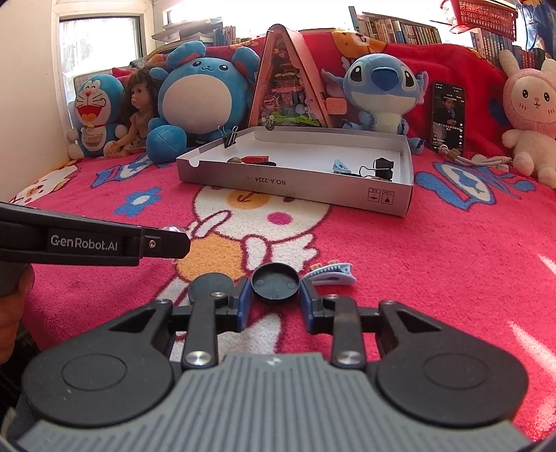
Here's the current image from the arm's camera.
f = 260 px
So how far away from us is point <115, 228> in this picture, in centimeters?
9.5 centimeters
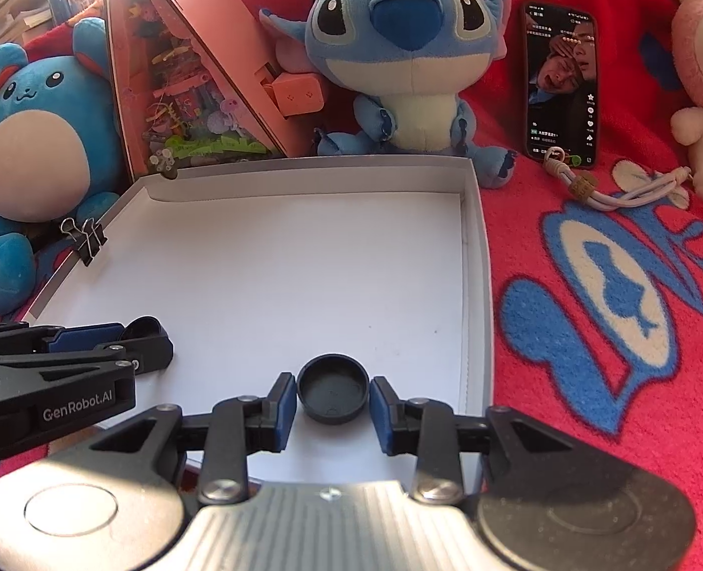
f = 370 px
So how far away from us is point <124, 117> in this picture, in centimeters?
26.0 centimeters
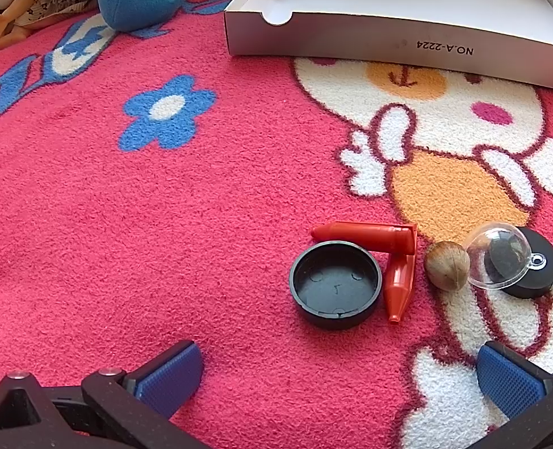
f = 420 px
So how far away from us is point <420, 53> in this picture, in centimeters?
24.6 centimeters
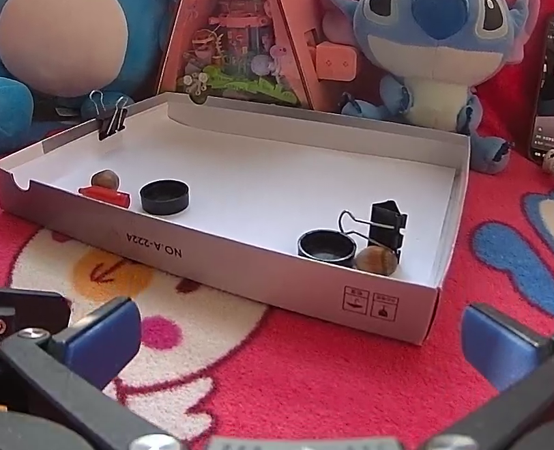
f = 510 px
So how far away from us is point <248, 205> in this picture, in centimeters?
35.1 centimeters
